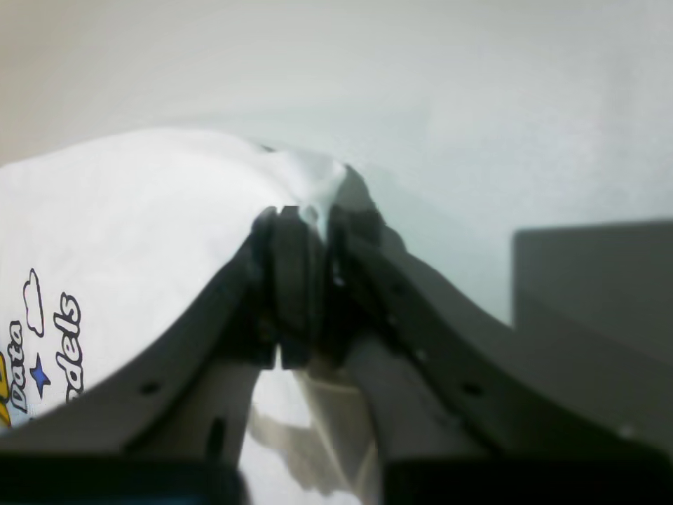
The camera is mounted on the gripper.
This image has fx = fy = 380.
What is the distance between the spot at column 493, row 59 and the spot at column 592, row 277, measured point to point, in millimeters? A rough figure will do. about 58 millimeters
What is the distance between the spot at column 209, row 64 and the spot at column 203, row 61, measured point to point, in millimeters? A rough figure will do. about 3 millimeters
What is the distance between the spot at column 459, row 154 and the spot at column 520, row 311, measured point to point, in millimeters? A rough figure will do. about 44 millimeters
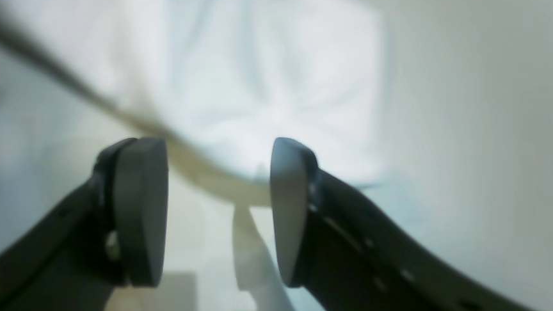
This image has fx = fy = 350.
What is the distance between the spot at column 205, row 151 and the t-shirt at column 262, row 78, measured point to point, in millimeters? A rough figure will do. about 49 millimeters
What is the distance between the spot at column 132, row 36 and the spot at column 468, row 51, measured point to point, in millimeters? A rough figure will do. about 179 millimeters
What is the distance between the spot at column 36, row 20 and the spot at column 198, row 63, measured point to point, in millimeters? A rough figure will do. about 105 millimeters
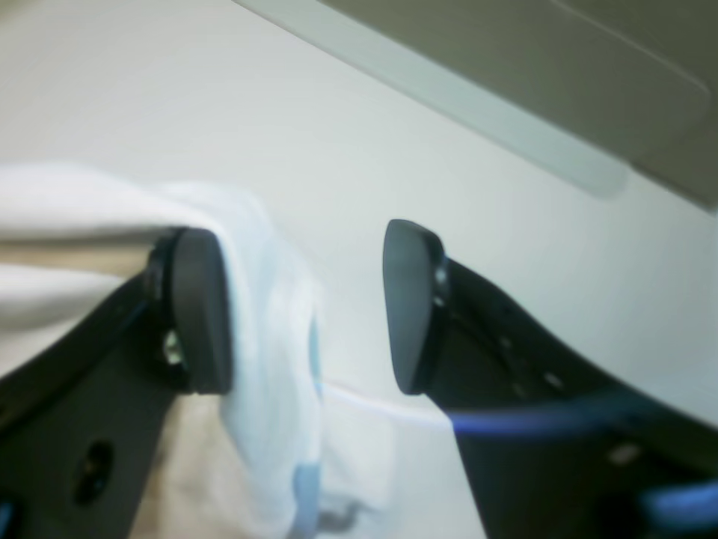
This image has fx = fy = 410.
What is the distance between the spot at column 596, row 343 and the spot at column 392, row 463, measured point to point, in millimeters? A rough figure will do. about 201 millimeters
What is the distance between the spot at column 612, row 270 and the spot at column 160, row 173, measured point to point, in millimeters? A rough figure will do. about 401 millimeters
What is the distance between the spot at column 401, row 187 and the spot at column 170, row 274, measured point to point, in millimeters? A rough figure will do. about 307 millimeters
